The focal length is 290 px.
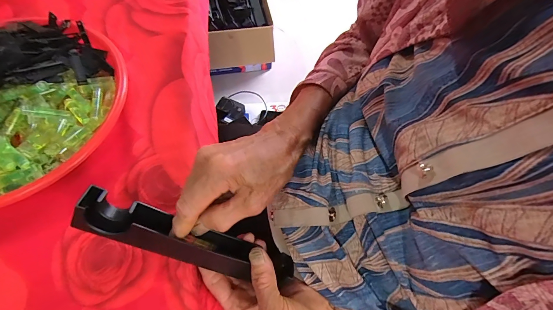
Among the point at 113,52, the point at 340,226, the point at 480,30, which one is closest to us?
the point at 480,30

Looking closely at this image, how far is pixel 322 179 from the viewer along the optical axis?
0.853ft

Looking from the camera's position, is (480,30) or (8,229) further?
(8,229)

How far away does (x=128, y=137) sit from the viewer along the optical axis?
12.50 inches

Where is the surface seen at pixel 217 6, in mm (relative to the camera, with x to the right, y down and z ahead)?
(-191, -482, 927)

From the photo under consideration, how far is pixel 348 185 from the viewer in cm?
22.9

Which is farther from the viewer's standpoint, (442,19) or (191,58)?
(191,58)

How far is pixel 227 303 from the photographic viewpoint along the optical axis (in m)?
0.27

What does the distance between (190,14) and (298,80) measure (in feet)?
2.48

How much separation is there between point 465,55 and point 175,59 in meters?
0.33

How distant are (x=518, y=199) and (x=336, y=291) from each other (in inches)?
6.29

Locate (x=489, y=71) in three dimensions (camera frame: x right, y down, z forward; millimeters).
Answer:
(116, -46, 156)

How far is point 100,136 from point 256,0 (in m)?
0.93

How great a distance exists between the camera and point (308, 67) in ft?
3.80

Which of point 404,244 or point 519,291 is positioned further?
point 404,244

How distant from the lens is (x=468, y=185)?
16.6 cm

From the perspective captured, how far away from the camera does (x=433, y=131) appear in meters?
0.18

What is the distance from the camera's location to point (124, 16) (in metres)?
0.40

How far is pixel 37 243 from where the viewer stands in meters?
0.26

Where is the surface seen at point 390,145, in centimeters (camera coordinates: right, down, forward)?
(9.3, -0.8, 23.3)

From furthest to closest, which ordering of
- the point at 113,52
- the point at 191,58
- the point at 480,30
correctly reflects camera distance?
the point at 191,58 → the point at 113,52 → the point at 480,30

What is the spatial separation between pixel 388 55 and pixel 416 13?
0.120 feet

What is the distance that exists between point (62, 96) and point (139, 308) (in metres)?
0.24
